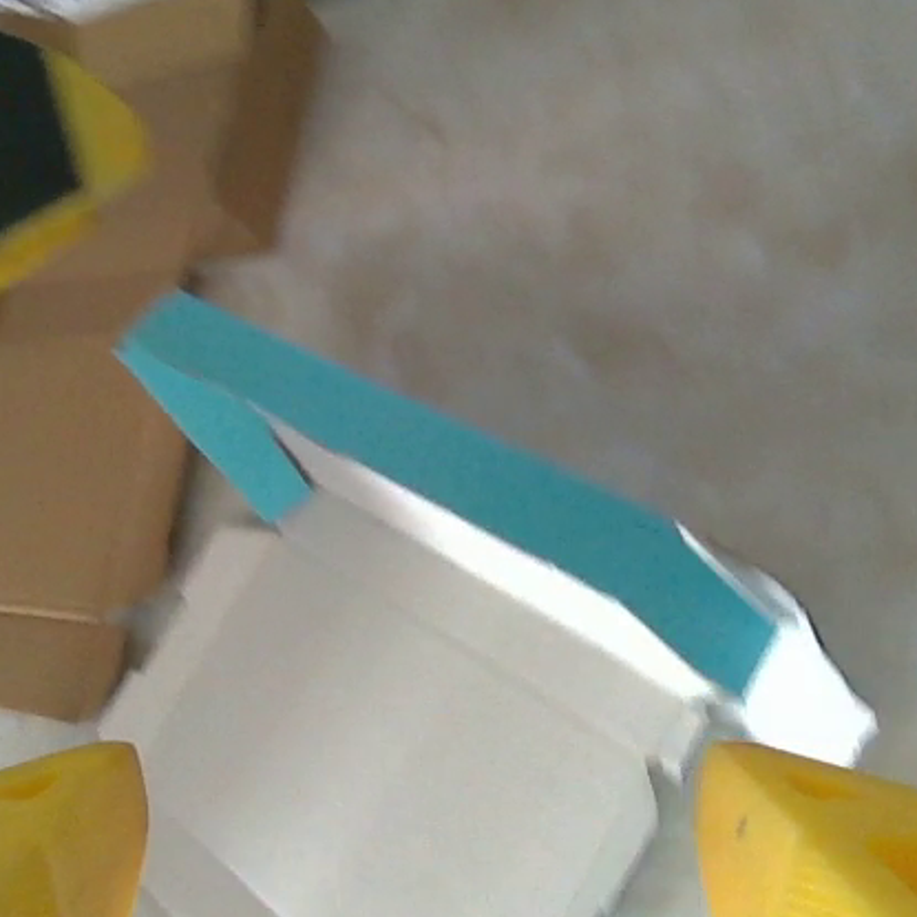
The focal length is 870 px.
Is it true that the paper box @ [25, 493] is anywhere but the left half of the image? no
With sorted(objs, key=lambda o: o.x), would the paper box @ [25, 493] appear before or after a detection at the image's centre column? before
